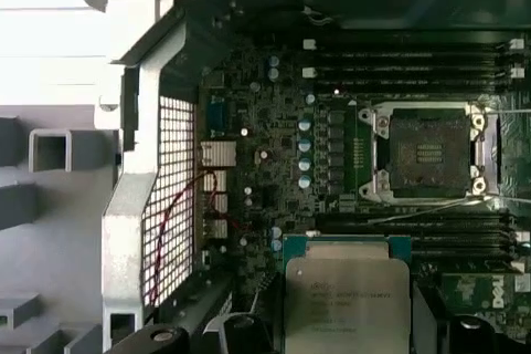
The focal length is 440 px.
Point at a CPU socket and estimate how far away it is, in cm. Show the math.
Position in the image: (434, 148)
Endpoints: (371, 153), (496, 153)
Apparent size = 496 − 371 = 125 px
Actual size ≈ 8.9 cm
Distance = focal length × actual size ÷ apparent size = 440 × 8.9 ÷ 125 = 31.3 cm
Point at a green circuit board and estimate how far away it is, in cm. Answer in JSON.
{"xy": [291, 102], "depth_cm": 32.6}
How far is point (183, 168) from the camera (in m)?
0.268
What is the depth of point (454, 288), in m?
0.320
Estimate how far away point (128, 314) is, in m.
0.175
